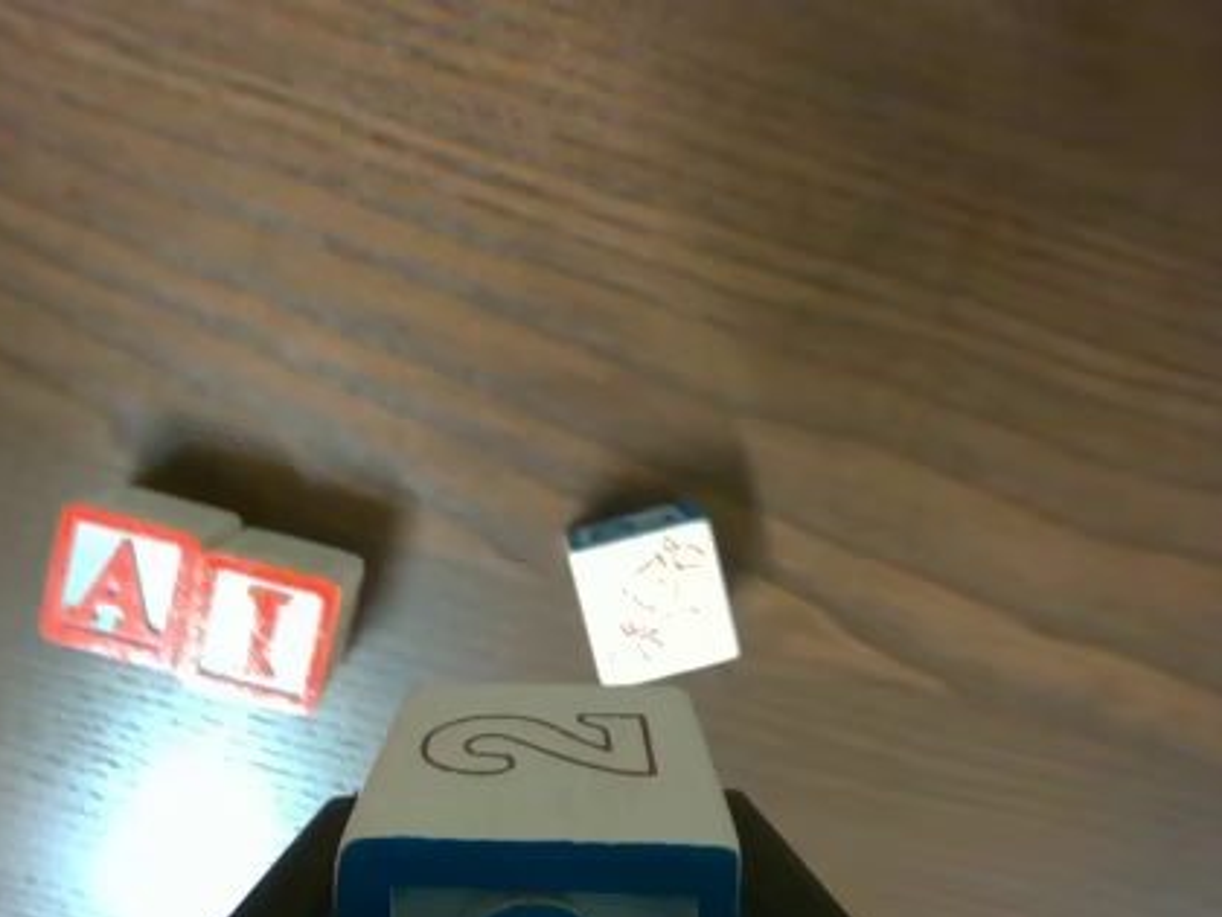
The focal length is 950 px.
(1) How much distance lies between the red-faced block @ (277,583) and the red-marked block @ (123,572), point to point? Tell me briefly.
Solution: Looks like 3.2 centimeters.
(2) Estimate how far from the lens the red-marked block @ (123,572) is. Tell me briefly.
Solution: 19.4 centimeters from the camera.
(3) Quick one: is the red-marked block @ (123,572) under 1.8 centimeters wide?
Solution: Nope
